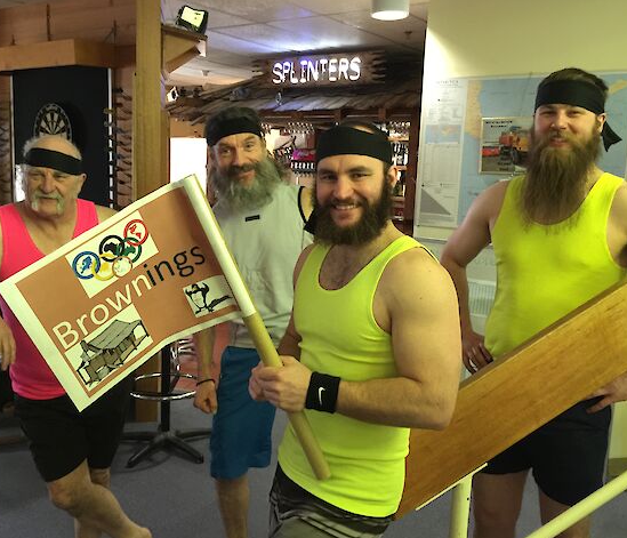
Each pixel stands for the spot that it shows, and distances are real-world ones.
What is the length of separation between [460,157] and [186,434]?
232cm

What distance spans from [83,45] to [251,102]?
3676 millimetres

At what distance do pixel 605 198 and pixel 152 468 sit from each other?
265 cm

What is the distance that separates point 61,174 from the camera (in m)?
2.04

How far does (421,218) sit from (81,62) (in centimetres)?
244

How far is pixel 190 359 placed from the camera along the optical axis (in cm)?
528

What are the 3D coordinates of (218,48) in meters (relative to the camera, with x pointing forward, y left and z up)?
(6.82, 1.07, 2.48)

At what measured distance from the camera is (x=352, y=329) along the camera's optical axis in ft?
3.90

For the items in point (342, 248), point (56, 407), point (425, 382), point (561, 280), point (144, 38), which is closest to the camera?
point (425, 382)

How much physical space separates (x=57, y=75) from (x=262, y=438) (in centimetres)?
341

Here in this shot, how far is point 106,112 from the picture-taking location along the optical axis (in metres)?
4.18

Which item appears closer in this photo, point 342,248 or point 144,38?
point 342,248

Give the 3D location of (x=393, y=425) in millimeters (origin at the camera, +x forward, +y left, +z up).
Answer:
(1130, -150, -293)

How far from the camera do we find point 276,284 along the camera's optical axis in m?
2.17

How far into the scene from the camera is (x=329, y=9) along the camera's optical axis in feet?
16.4

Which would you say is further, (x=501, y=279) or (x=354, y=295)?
(x=501, y=279)

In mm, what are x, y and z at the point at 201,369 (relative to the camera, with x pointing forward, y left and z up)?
(2239, 416, -374)

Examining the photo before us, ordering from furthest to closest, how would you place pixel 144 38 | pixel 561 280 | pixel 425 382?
pixel 144 38, pixel 561 280, pixel 425 382

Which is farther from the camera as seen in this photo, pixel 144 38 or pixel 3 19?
pixel 3 19

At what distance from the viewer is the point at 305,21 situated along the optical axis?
5.41 metres

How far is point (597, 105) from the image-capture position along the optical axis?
68.1 inches

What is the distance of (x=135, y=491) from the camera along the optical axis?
3.04 metres

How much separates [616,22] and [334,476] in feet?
9.45
